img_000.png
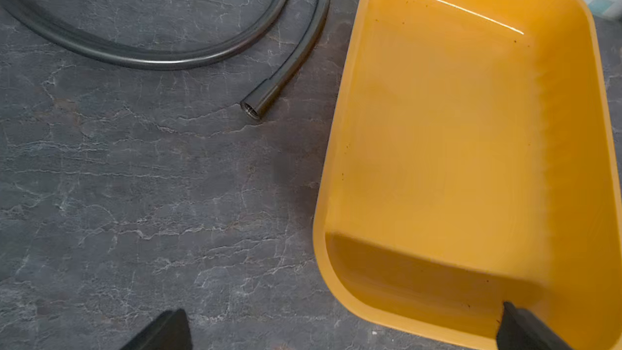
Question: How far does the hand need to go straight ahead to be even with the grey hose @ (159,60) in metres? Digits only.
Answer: 0.222

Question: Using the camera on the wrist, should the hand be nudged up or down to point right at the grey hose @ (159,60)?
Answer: up

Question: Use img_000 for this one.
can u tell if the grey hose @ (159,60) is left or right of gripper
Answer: left

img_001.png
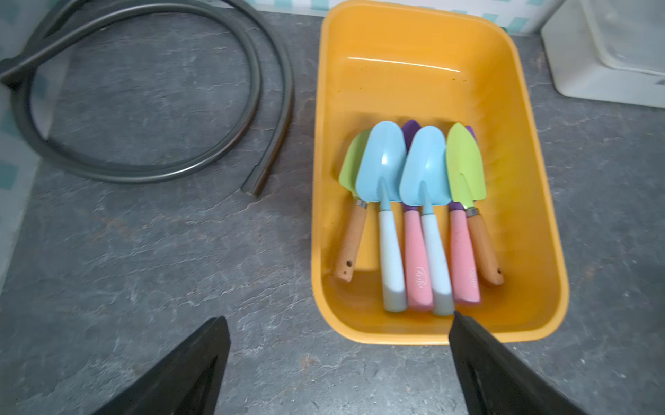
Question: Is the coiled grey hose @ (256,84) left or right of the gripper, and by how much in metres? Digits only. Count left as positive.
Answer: +0.103

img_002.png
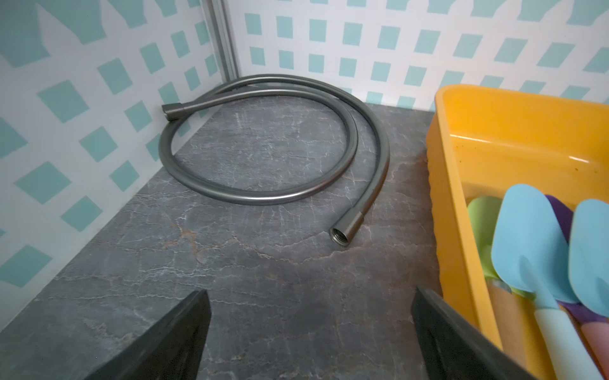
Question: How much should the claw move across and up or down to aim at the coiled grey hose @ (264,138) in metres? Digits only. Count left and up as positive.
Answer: [+0.063, +0.004]

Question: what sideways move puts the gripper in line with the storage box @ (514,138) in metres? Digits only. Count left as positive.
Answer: -0.283

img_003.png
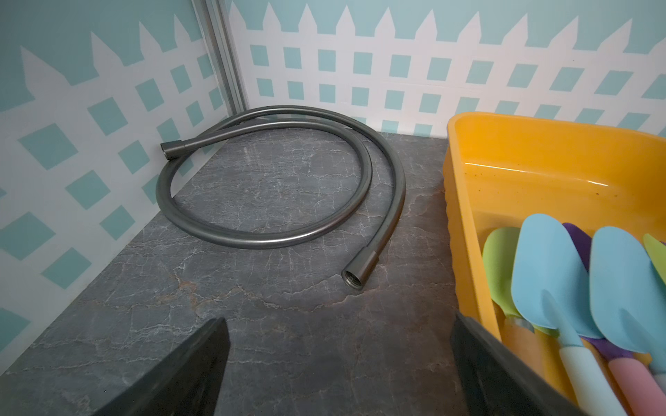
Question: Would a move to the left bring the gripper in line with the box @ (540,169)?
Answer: no

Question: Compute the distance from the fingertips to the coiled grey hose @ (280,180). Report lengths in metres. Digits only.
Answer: 0.241

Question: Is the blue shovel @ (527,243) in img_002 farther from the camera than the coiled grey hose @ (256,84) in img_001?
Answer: no

